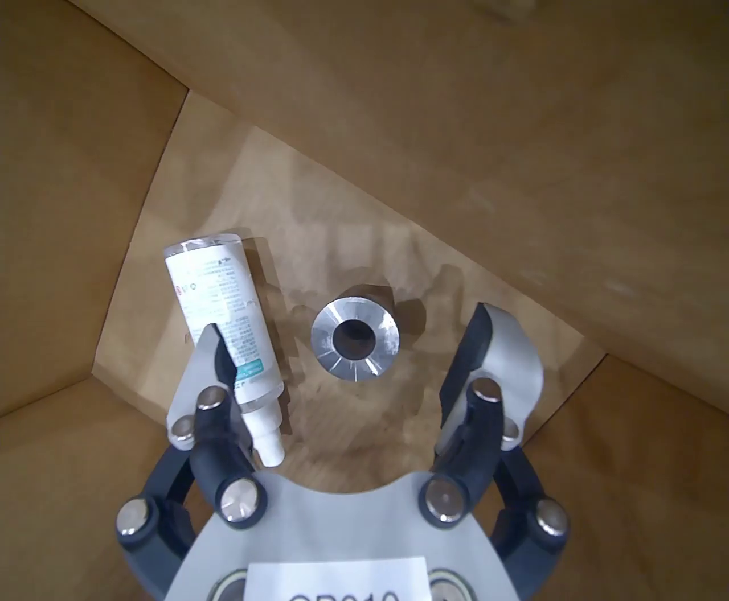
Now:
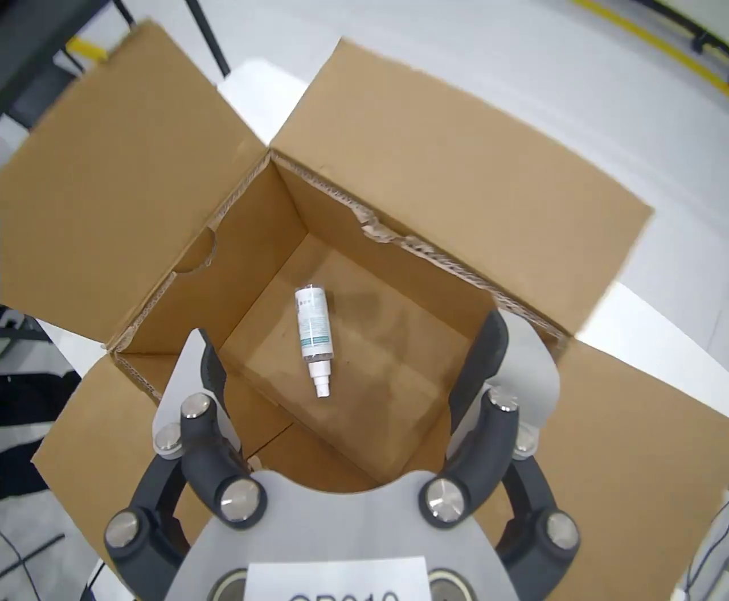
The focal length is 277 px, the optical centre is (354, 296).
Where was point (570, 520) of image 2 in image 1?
on the gripper
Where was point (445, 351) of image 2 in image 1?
hidden
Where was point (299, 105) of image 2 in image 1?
out of view
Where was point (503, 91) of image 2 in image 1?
out of view
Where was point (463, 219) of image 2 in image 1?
out of view
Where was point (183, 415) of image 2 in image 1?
on the gripper
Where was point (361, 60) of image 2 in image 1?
out of view
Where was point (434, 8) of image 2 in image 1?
out of view
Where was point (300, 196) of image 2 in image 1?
out of view
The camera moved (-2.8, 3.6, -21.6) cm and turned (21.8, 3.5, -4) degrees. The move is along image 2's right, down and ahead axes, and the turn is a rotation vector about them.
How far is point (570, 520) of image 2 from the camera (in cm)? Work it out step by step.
Match in image 1: it moves with the camera, so can't triangulate
Estimated depth ~ 6.4 cm
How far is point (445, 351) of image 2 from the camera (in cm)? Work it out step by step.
Match in image 1: hidden, so can't triangulate
Estimated depth ~ 35.4 cm
